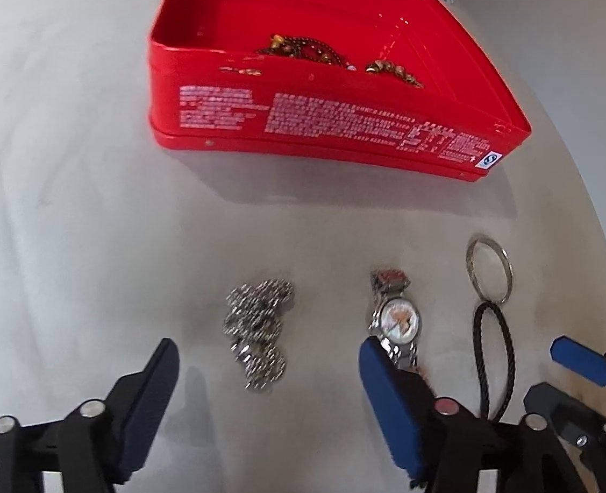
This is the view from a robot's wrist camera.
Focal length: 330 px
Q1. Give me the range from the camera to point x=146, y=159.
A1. 15.8 cm

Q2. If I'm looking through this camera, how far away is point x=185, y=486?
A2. 10.5 cm

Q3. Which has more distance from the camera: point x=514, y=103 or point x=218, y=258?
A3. point x=514, y=103

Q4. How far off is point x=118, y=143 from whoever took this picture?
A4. 15.6 cm

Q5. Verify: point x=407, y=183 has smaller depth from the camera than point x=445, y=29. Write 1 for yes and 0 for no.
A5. 1

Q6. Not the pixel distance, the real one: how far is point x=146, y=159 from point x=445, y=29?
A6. 30.1 cm

